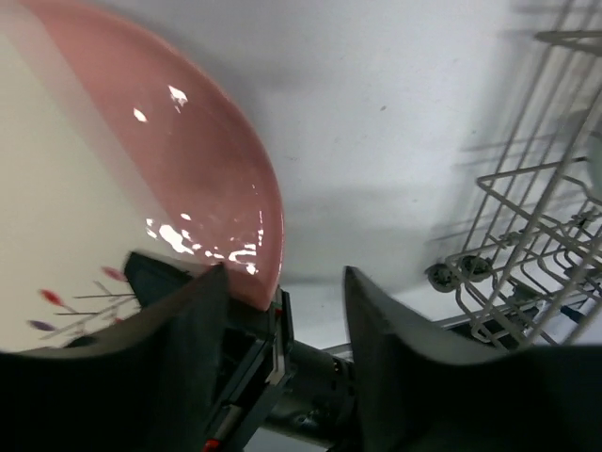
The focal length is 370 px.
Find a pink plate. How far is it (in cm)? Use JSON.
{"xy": [68, 38], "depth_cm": 16.7}
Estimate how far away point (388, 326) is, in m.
0.09
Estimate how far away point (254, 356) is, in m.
0.19
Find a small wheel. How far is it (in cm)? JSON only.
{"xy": [444, 282], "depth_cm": 39.7}
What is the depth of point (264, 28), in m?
0.20
